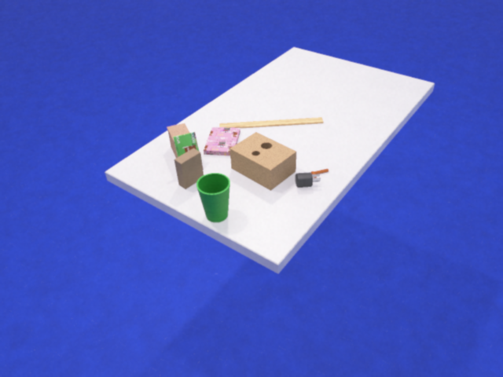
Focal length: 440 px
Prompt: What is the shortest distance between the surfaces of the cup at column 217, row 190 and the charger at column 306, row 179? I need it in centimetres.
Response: 16.4 centimetres

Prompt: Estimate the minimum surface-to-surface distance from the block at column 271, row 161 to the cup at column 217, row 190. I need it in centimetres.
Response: 10.1 centimetres

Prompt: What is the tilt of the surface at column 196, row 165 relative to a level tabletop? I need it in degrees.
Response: 90 deg

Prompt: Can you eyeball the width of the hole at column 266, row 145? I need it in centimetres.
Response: 2.7 centimetres

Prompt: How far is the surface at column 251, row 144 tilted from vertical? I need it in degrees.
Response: 90 deg

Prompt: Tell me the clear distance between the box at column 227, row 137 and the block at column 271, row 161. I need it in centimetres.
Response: 3.0 centimetres

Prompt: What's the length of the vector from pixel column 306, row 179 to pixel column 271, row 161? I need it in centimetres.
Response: 8.6 centimetres

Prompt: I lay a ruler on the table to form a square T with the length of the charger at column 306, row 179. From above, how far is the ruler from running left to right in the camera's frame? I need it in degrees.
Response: 88 deg

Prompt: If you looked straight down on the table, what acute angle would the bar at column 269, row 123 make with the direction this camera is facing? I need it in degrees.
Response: 88 deg

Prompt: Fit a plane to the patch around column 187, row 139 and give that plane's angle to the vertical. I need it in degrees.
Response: 23 deg

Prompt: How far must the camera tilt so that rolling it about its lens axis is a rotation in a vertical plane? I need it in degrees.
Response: 41 deg

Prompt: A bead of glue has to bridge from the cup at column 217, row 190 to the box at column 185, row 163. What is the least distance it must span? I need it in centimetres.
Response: 8.1 centimetres

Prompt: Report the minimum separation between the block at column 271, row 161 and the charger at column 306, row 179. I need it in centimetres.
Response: 2.2 centimetres

